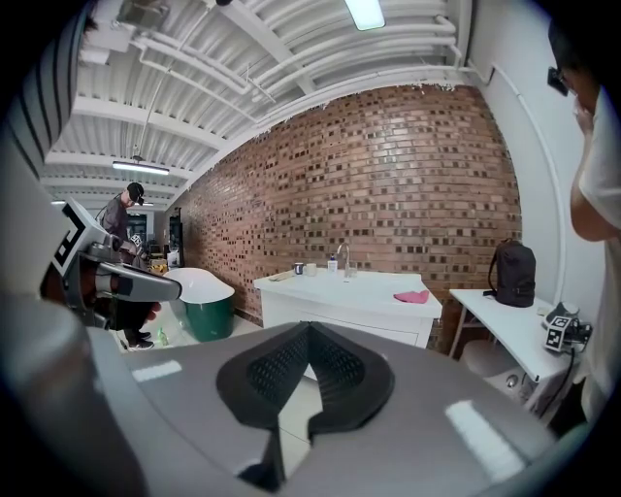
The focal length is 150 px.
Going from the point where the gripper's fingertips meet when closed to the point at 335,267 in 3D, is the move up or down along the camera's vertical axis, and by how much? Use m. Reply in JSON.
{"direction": "down", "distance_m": 0.091}

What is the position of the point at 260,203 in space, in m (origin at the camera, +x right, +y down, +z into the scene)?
(-0.579, -0.512, 1.569)

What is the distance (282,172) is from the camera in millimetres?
1401

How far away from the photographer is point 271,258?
60.08 inches

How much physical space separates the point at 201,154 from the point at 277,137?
7.448ft

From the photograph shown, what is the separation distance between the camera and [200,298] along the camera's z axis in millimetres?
1240

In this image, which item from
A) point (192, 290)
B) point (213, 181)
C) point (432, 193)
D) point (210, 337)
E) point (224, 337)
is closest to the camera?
point (432, 193)

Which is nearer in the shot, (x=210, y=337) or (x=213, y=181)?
(x=210, y=337)

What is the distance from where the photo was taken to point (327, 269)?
1.208 meters

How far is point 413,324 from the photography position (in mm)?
521

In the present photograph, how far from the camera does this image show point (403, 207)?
3.028ft

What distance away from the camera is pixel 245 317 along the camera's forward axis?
71.87 inches

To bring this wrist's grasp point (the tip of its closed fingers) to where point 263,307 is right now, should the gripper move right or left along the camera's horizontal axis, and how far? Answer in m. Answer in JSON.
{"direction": "left", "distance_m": 0.329}

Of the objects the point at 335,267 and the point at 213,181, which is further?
the point at 213,181

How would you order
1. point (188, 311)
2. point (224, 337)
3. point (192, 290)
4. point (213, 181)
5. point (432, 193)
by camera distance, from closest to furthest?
point (432, 193) < point (188, 311) < point (224, 337) < point (192, 290) < point (213, 181)

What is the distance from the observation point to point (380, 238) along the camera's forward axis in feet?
3.315

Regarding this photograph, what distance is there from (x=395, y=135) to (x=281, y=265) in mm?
1540

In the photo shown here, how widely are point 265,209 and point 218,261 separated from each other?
1.292 metres

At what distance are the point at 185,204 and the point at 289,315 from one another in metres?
3.952

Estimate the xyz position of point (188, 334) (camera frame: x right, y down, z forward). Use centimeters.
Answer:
(-146.3, 102.2, 129.0)

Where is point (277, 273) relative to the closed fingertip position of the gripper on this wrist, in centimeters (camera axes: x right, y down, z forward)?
(-34.4, 20.4, 138.4)

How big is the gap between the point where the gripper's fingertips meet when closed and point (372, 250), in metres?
1.043

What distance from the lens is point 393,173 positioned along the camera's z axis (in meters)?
0.933

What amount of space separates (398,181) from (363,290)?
2.685ft

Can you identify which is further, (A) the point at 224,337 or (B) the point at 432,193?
(A) the point at 224,337

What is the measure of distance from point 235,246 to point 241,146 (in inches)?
57.67

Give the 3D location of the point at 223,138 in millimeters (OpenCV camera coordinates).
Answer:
(-1598, -2004, 2053)
